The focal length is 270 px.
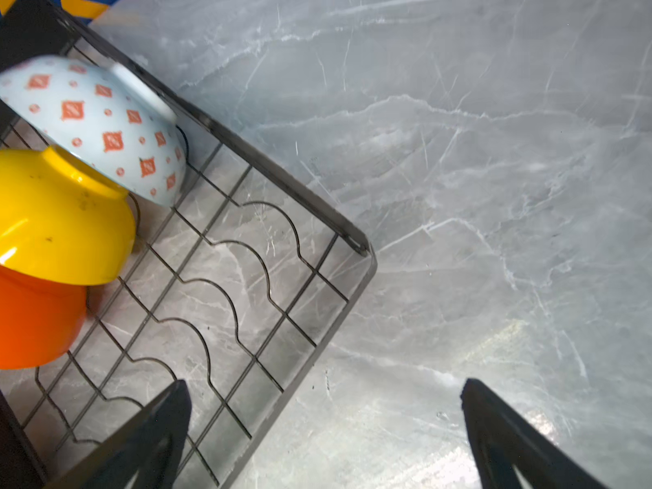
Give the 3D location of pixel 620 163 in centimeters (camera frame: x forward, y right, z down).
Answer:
(18.5, 20.1, -5.1)

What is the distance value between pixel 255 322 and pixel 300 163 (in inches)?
5.14

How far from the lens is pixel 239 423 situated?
0.213 metres

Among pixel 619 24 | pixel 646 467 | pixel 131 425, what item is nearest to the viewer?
pixel 131 425

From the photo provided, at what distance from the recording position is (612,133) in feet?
0.620

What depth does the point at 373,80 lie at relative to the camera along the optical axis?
0.236 m

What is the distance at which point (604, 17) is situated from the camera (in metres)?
0.202

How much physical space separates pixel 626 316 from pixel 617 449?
0.073m

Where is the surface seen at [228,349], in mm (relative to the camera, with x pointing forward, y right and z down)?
(225, -79, 79)

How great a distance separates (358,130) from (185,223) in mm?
174

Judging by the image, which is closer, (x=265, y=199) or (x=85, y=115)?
(x=85, y=115)

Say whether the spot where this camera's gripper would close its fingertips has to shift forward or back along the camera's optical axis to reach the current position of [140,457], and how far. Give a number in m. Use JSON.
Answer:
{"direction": "back", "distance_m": 0.024}

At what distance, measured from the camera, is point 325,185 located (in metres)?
0.229

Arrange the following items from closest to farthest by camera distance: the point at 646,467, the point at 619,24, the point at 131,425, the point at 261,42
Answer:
the point at 131,425
the point at 646,467
the point at 619,24
the point at 261,42

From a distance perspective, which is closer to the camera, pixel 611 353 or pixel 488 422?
pixel 488 422

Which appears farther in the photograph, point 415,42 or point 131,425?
point 415,42

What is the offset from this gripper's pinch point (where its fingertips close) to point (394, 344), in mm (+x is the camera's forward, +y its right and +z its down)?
(103, 48, 19)

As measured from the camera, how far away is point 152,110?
0.630 ft

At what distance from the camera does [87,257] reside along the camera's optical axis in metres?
0.198

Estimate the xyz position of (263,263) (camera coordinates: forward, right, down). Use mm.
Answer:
(229, -52, 15)

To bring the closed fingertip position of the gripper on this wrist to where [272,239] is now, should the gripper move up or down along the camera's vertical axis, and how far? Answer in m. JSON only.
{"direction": "up", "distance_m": 0.053}

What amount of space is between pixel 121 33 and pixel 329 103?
10.98 inches

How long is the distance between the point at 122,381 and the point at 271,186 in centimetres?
20.6

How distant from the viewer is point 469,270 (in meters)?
0.196

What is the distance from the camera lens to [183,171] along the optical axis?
0.709 feet

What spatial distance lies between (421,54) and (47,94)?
262 mm

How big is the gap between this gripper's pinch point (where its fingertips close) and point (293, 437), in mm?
139
